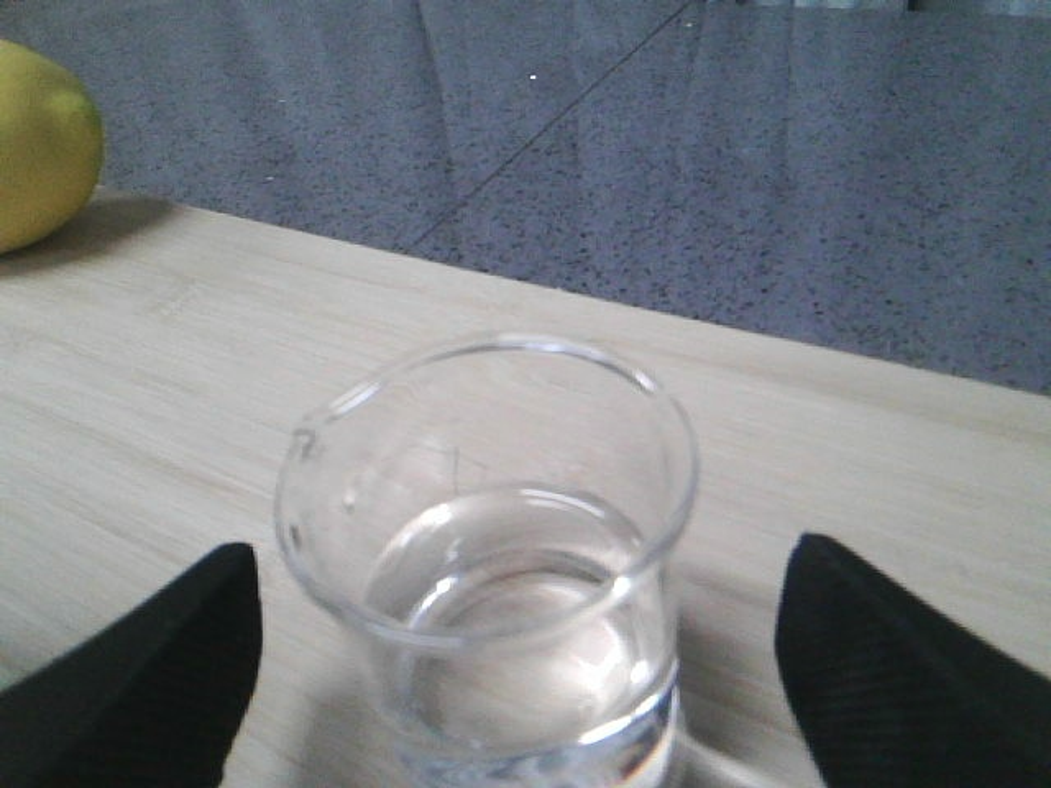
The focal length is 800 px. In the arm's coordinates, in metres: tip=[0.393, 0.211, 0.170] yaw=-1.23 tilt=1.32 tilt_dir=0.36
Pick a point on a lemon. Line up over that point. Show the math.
Lemon: at (50, 115)
Where the gripper would land: (554, 699)
Offset right in the image ≈ -0.141 m
Offset up in the image ≈ 0.175 m
Image right, in the arm's axes = (cos(yaw), sin(yaw)) = (cos(-1.23), sin(-1.23)) = (0.334, -0.942)
Image up, in the arm's axes = (-sin(yaw), cos(yaw)) = (0.942, 0.334)
Move = offset right × image right + offset up × image up = -0.141 × (0.334, -0.942) + 0.175 × (0.942, 0.334) = (0.118, 0.191) m
Goal = tip + move = (0.393, 0.211) + (0.118, 0.191) = (0.511, 0.402) m
Distance to move = √(0.118² + 0.191²) = 0.225 m
Already lined up (within 0.02 m)? 0.225 ≥ 0.02, so no
